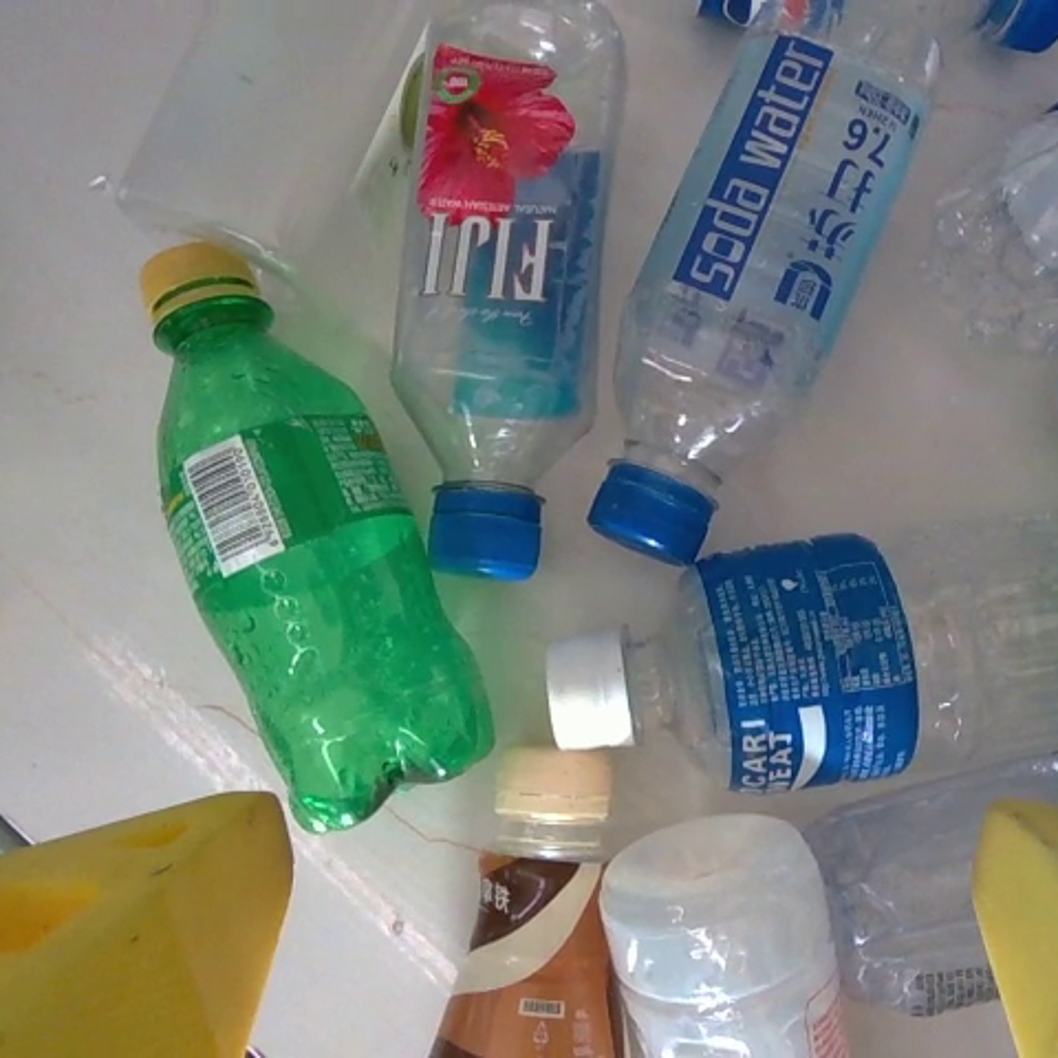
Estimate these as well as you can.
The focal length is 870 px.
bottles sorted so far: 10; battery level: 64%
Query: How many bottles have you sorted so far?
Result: 10 bottles
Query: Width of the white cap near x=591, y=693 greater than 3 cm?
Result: No.
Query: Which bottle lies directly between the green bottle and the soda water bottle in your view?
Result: the FIJI bottle
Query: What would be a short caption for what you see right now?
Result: Assorted plastic bottles on a pale surface
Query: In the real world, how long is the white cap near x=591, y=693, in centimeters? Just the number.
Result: 2.9
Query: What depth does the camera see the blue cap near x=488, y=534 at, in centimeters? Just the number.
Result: 22.8
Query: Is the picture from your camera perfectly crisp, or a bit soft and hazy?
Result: a bit soft and hazy
